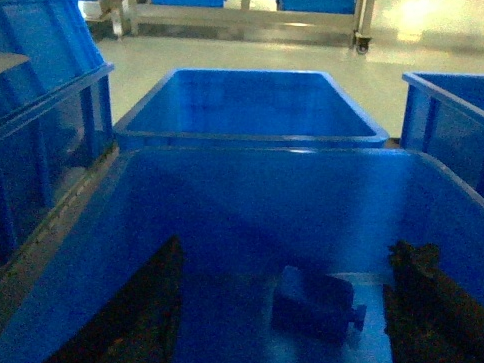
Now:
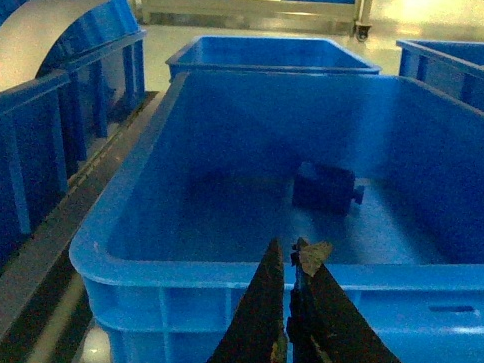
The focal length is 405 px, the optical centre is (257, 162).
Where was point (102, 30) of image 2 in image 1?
[43, 78]
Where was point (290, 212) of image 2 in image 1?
[266, 342]
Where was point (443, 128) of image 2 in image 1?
[477, 249]
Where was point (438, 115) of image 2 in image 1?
[469, 227]
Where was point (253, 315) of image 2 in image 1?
on the gripper
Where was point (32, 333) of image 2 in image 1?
out of view
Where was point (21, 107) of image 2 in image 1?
out of view
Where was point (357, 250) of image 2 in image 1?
out of view
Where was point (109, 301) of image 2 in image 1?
out of view
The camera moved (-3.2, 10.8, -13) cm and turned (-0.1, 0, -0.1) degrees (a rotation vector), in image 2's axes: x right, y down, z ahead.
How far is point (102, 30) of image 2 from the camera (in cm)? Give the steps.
Match in image 1: (43, 78)
Lens distortion: small
Without the rotation = (43, 78) rotated by (0.1, 0, 0.1) degrees = (43, 77)
Disparity in x = 43 - 102 = -59 px
Pixels from centre = 43 - 257 = -214 px
Depth = (focal length × move right - pixels from centre × move ahead) / disparity = (405 × (-3.2) - (-214) × (-13)) / (-59) = (-1296 - 2782) / (-59) = -4078 / (-59) = 69.1 cm
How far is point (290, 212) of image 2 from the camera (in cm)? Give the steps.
Match in image 1: (266, 342)
Lens distortion: small
Without the rotation = (266, 342) rotated by (0.1, 0, 0.1) degrees = (266, 341)
Disparity in y = 341 - 212 = 129 px
Pixels from centre = 341 - 162 = 179 px
Depth = (focal length × move down - pixels from centre × move ahead) / disparity = (405 × 10.8 - 179 × (-13)) / 129 = (4374 - (-2327)) / 129 = 6701 / 129 = 51.9 cm
